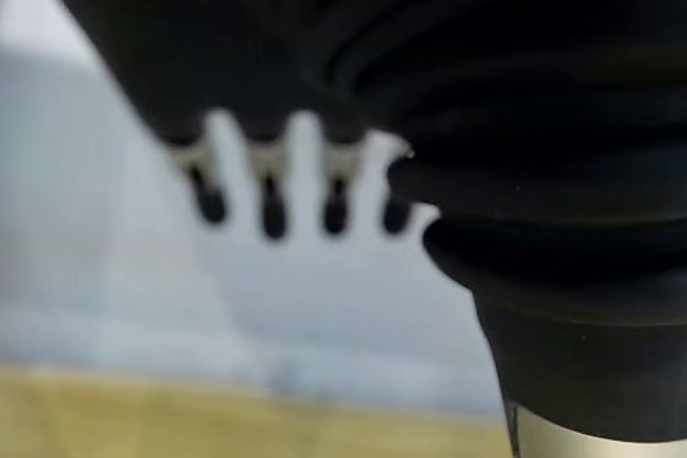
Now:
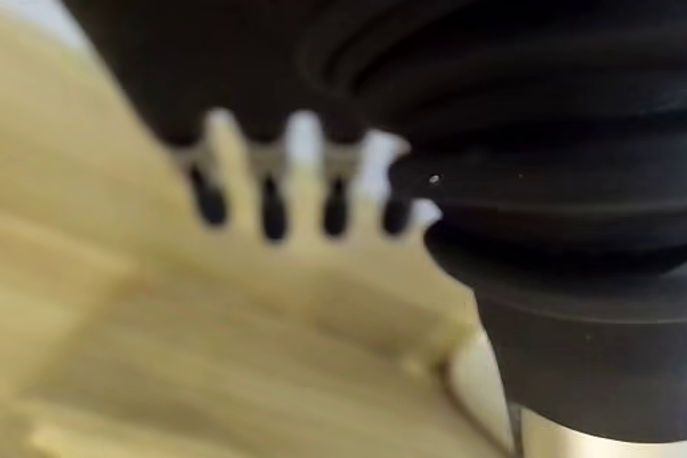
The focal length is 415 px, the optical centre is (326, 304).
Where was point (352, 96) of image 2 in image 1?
on the gripper
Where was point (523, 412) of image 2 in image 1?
on the gripper
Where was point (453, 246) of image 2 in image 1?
on the gripper
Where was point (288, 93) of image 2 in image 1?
on the gripper
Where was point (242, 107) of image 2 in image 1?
on the gripper
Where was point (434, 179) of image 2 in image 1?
on the gripper
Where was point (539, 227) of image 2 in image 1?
on the gripper
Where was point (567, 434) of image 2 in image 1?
on the gripper
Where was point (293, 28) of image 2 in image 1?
on the gripper
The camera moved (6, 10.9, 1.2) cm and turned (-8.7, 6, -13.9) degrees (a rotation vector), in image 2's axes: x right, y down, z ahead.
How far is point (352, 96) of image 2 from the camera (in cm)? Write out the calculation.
Match in image 1: it moves with the camera, so can't triangulate
Depth ≈ 7.2 cm
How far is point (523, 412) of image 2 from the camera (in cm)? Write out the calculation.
Match in image 1: it moves with the camera, so can't triangulate
Depth ≈ 8.6 cm
